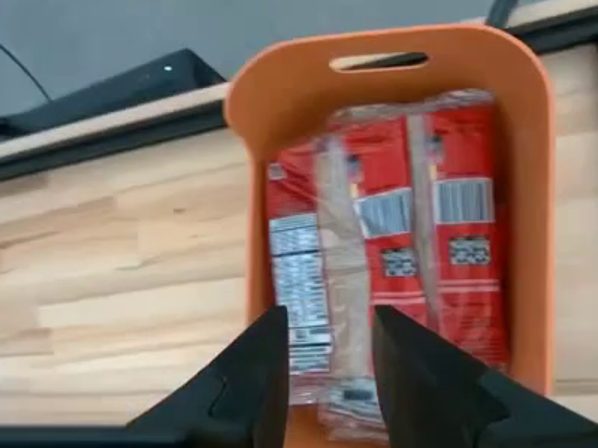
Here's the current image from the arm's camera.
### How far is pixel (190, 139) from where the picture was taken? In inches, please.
17.7

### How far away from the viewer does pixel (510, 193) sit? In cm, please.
31.6

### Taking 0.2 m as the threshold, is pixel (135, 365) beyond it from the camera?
Yes.

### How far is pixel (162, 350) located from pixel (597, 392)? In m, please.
0.351

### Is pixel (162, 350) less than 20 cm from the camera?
No.

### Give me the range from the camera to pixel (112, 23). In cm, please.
151.9

